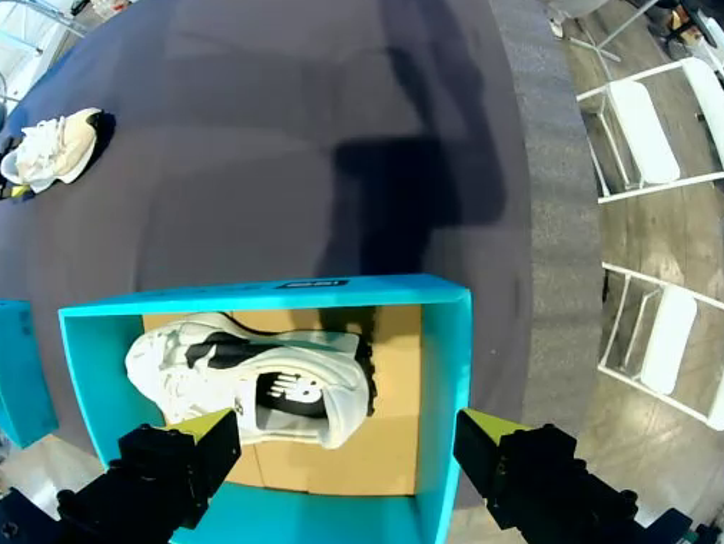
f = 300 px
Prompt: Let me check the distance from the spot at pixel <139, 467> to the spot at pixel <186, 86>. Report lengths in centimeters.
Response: 44.7 cm.

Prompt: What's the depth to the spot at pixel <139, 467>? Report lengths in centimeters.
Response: 4.7 cm.

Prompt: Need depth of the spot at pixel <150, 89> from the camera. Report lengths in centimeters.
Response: 31.2 cm.

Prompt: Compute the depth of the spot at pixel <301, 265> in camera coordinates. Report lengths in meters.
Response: 0.316 m.

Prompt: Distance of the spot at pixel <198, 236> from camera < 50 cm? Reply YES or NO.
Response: YES.

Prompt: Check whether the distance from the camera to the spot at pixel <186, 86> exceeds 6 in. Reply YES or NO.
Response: YES.

